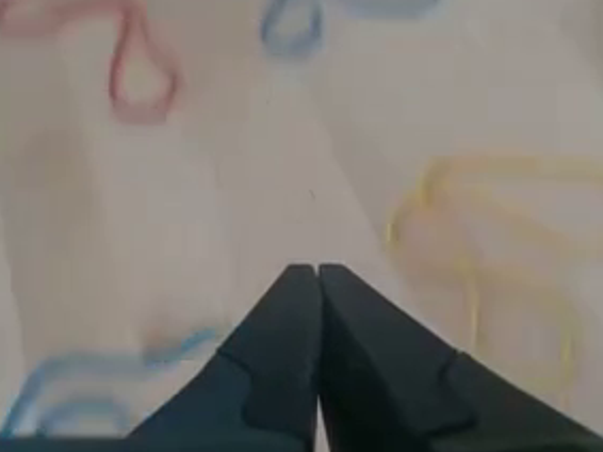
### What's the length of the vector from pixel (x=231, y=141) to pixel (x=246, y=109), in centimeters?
1.5 cm

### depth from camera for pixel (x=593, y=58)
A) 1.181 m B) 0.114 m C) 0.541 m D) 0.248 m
D

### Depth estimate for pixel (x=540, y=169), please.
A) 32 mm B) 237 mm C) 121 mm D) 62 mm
B

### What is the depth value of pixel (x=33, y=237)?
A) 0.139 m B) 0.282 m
B

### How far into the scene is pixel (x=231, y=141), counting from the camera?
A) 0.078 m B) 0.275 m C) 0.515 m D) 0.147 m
B

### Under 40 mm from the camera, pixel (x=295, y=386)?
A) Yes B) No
B

